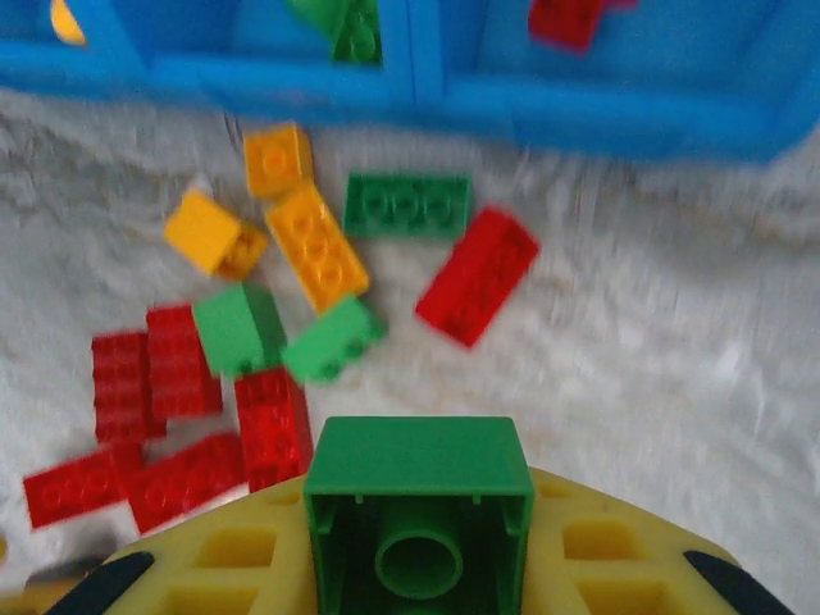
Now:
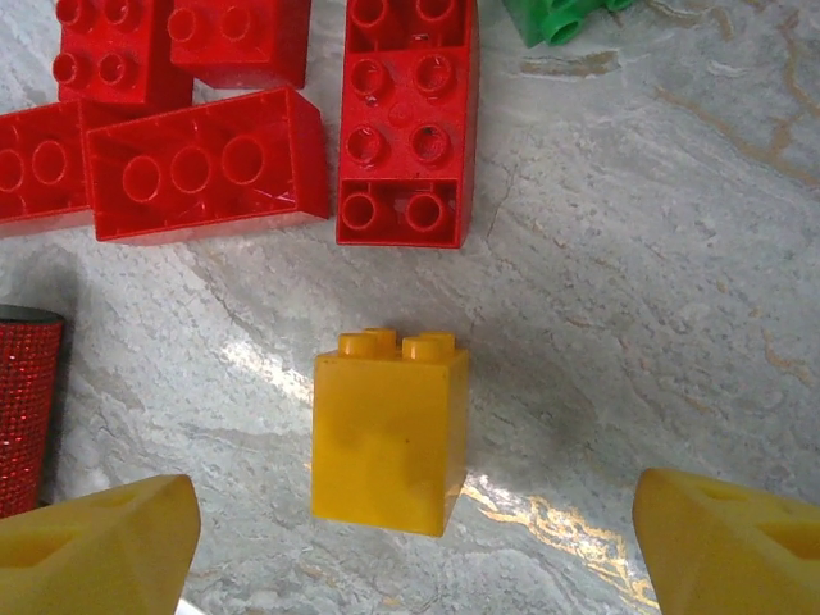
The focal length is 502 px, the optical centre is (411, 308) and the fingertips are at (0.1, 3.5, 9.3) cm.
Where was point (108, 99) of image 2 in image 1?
[125, 443]
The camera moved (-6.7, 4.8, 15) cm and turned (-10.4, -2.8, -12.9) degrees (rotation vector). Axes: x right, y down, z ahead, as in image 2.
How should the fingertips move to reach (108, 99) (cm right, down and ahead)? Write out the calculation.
Match in image 1: (125, 443)
Lens distortion: small
Corrected for the turn = (125, 443) rotated by (10.4, 2.8, 12.9) degrees = (150, 287)
Shift in y = 287 - 99 = 188 px
Pixels from centre = 287 - 308 = -21 px
Depth = (focal length · move down - pixels from centre · move ahead) / shift = (502 · 4.8 - (-21) · 15) / 188 = (2409.6 - (-315)) / 188 = 2724.6 / 188 = 14.5 cm
Right of the camera ≈ -8.9 cm
Down from the camera ≈ -6.1 cm
Offset = (right, down, depth) - fingertips = (-8.9, -6.1, 14.5) - (0.1, 3.5, 9.3) = (-9.0, -9.6, 5.2) cm
Would closing now pinch that exact spot? no
